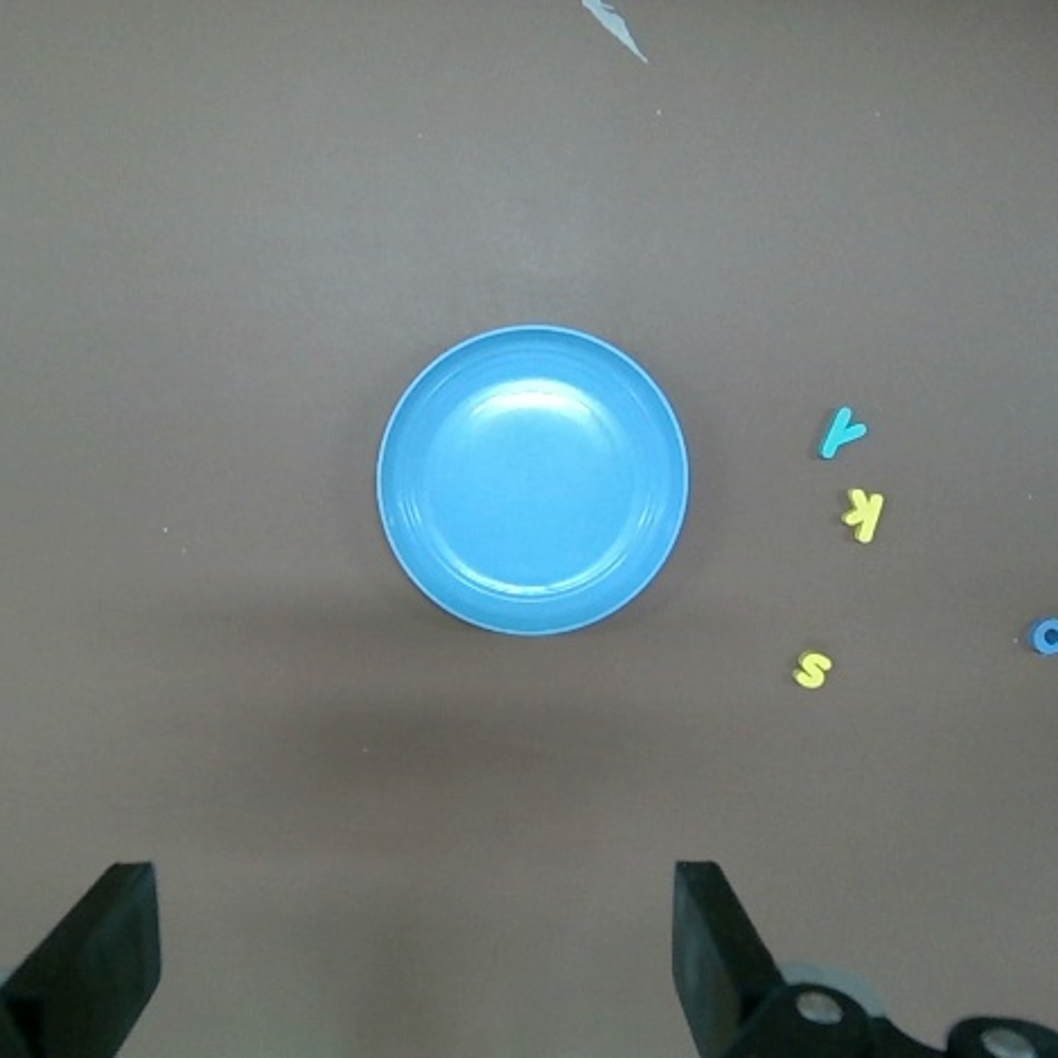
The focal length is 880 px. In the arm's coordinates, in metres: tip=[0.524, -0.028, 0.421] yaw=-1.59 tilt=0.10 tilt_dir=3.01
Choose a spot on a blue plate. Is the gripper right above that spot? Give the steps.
Blue plate: pixel (535, 456)
Going straight down, the gripper lands at: (465, 524)
Gap right in the image ≈ 0.046 m
Gap up in the image ≈ 0.043 m
Image right, in the arm's axes = (cos(yaw), sin(yaw)) = (cos(-1.59), sin(-1.59)) = (-0.019, -1.000)
Image up, in the arm's axes = (-sin(yaw), cos(yaw)) = (1.000, -0.019)
Move = gap right × image right + gap up × image up = 0.046 × (-0.019, -1.000) + 0.043 × (1.000, -0.019) = (0.042, -0.047) m
Target = tip + move = (0.524, -0.028) + (0.042, -0.047) = (0.566, -0.075) m
Distance to move = √(0.042² + (-0.047)²) = 0.063 m
Lined up (within 0.02 m)? 0.063 ≥ 0.02, so no
